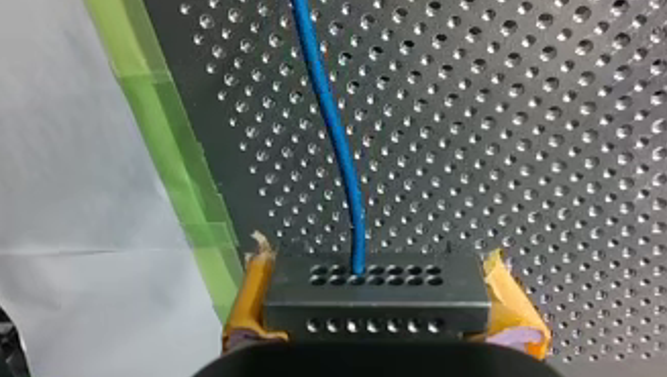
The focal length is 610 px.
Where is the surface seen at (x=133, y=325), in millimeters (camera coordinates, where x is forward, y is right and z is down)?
(592, -188, 129)

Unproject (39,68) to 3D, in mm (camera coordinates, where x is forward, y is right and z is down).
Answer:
(443, -205, -84)

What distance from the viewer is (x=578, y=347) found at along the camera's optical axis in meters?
0.494

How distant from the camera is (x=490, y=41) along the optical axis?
0.361 m

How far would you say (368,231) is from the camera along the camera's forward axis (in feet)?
1.527

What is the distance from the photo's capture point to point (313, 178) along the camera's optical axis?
0.444 metres

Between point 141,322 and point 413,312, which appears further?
point 141,322

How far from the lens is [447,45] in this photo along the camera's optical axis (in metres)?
0.368

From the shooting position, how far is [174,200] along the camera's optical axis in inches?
19.03

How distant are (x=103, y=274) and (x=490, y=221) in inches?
13.62

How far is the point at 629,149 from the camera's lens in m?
0.382

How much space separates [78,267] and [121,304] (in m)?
0.051

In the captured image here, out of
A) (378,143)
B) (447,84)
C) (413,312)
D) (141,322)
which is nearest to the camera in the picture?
(413,312)

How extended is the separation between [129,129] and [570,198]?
0.316m

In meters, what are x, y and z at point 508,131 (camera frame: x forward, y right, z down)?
(0.396, 0.114, -0.037)

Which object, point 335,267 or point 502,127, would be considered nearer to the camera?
point 335,267

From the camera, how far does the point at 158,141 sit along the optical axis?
0.453m

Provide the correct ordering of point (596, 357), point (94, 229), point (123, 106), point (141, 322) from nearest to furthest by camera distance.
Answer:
point (123, 106), point (596, 357), point (94, 229), point (141, 322)

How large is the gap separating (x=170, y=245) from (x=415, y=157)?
0.226 metres

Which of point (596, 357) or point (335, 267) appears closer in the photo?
point (335, 267)

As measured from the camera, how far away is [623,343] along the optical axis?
47.9 centimetres

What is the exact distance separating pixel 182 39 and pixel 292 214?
149mm

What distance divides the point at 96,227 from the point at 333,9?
0.952 ft
